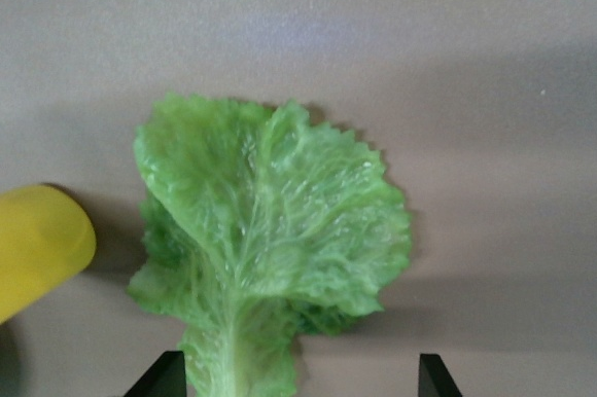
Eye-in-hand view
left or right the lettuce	left
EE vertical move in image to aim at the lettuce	up
